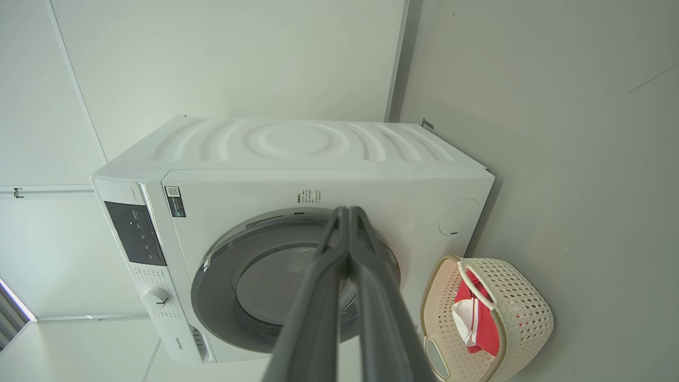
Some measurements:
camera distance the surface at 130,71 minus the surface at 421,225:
25.6 centimeters
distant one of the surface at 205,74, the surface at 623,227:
The surface at 205,74
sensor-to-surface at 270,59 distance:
84.7 centimeters
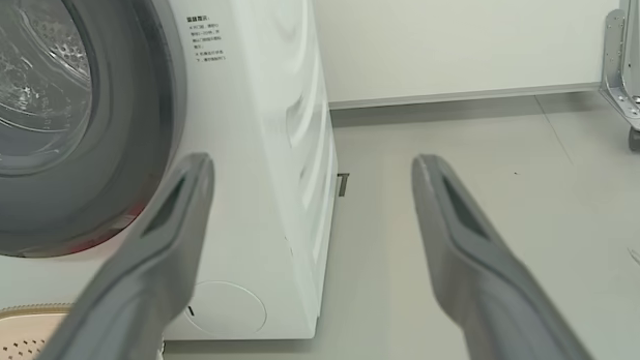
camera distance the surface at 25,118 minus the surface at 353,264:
-26.4 centimeters
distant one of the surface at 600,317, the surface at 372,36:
The surface at 372,36
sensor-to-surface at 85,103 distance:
49.5 centimeters
